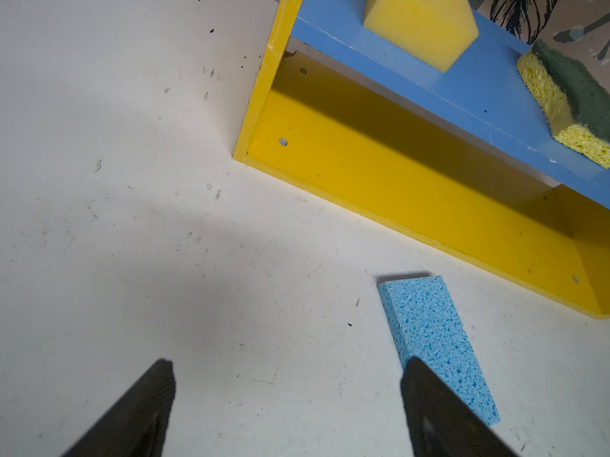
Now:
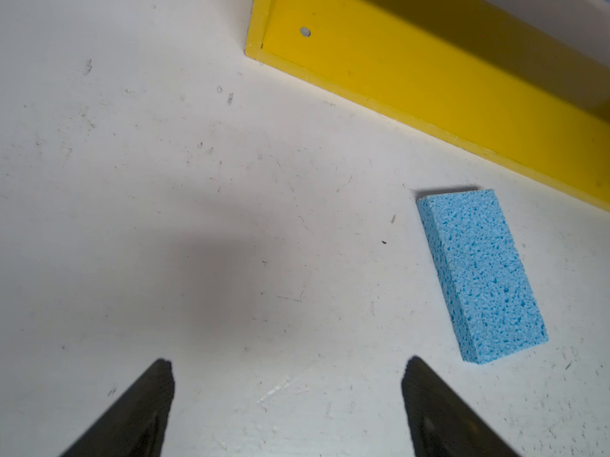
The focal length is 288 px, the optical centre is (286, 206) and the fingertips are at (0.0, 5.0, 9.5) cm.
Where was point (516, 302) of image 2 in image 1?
[468, 382]
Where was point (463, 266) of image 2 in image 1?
[419, 348]
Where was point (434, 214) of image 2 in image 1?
[392, 298]
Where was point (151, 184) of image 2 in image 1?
[142, 270]
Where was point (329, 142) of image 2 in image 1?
[301, 233]
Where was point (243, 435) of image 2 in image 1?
out of view
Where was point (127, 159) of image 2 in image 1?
[123, 247]
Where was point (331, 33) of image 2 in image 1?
[304, 143]
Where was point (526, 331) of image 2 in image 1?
[479, 411]
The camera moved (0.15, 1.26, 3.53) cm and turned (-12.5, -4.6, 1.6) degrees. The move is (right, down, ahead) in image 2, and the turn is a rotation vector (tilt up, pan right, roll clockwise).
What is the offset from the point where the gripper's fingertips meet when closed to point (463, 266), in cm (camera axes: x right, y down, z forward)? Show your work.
Same point in image 1: (419, 348)
Lens distortion: small, but non-square pixels can throw off triangulation
Estimated depth ≈ 22.5 cm
Right of the camera ≈ 13.8 cm
Down from the camera ≈ 4.4 cm
From the fingertips = (right, down, depth) - fingertips = (13.8, 4.4, 22.5) - (0.0, 5.0, 9.5) = (13.8, -0.6, 13.0) cm
Between the fingers? no
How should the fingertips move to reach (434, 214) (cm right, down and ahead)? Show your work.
Same point in image 1: (392, 298)
Lens distortion: small
Corrected for the turn = (392, 298) rotated by (12.5, 4.6, -1.6) degrees = (416, 231)
Disparity in x = 416 - 434 = -18 px
Pixels from centre = 416 - 286 = 130 px
Depth = (focal length * move right - pixels from centre * move ahead) / disparity = (288 * 0.15 - 130 * 3.53) / (-18) = (43.2 - 458.9) / (-18) = -415.7 / (-18) = 23.1 cm
Right of the camera = (x - centre x) * depth / focal length = (434 - 286) * 23.1 / 288 = 11.9 cm
Down from the camera = (y - centre y) * depth / focal length = (214 - 206) * 23.1 / 288 = 0.6 cm
From the fingertips = (right, down, depth) - fingertips = (11.9, 0.6, 23.1) - (0.0, 5.0, 9.5) = (11.9, -4.4, 13.6) cm
Between the fingers? no
